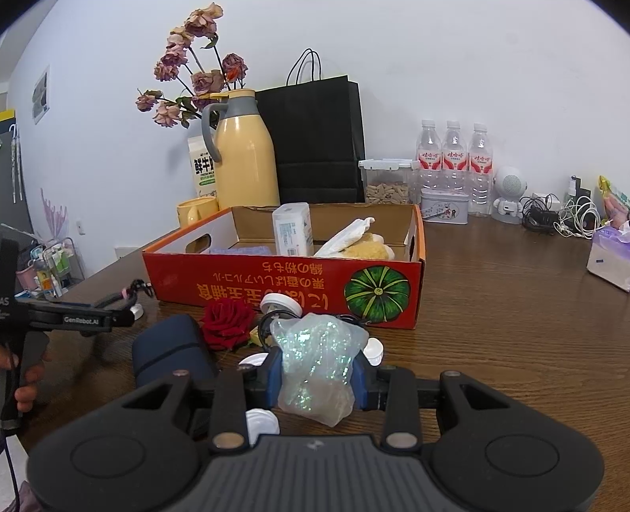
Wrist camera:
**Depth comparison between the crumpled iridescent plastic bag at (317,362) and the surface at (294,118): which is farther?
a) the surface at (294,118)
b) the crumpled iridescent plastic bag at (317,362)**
a)

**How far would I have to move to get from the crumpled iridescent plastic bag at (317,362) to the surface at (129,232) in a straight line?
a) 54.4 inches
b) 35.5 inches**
a)

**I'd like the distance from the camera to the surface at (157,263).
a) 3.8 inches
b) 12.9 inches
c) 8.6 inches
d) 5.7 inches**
b)

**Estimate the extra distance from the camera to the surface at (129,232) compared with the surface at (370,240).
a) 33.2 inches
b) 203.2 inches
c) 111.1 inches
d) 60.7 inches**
a)

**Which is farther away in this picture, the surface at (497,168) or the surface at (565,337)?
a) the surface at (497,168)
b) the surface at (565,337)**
a)

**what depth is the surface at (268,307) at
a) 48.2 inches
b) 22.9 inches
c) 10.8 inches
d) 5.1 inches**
c)

